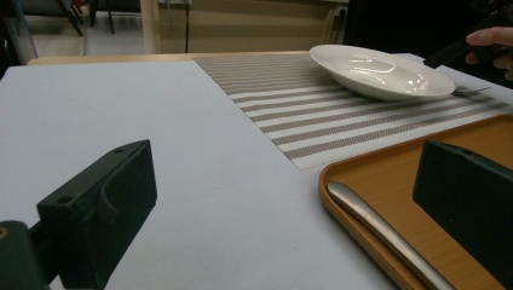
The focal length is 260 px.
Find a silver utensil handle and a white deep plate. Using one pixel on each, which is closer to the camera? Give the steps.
Silver utensil handle: pixel (347, 199), depth ≈ 18.7 cm
White deep plate: pixel (376, 74), depth ≈ 45.8 cm
Comparison: 18.7 < 45.8
Closer: silver utensil handle
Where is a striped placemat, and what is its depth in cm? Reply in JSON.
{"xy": [327, 125], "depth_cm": 29.7}
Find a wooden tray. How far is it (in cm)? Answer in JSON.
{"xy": [378, 173], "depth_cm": 22.9}
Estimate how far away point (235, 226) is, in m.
0.168
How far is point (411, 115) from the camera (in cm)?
35.3
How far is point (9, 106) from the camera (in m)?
0.247
